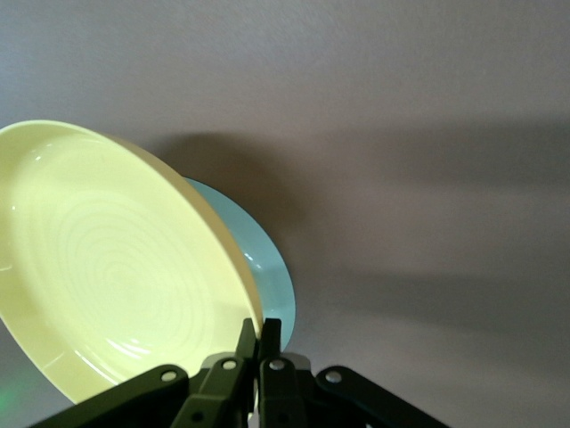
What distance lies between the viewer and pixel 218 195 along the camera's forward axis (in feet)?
0.730

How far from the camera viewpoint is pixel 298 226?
0.717ft

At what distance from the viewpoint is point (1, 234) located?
20.0 cm

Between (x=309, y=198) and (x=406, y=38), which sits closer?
(x=406, y=38)

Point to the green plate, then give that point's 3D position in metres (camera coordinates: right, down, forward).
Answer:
[272, 277], at (-0.010, 0.042, 0.232)

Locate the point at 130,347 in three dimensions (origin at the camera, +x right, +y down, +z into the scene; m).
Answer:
(-0.098, 0.082, 0.213)

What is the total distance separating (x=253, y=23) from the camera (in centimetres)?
17.9

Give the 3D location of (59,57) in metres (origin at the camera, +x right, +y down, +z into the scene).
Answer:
(-0.147, -0.102, 0.221)

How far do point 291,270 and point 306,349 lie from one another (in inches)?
2.68

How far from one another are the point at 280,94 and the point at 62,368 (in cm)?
21.7

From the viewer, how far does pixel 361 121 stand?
183mm

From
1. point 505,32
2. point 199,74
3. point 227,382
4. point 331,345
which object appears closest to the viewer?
point 227,382

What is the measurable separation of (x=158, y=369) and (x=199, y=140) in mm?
142

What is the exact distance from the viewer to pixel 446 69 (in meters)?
0.163

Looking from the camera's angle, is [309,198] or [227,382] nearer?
[227,382]

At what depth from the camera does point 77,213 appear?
7.18 inches

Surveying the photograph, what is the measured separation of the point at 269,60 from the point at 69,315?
0.201 m

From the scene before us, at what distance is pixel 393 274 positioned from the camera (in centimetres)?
21.3
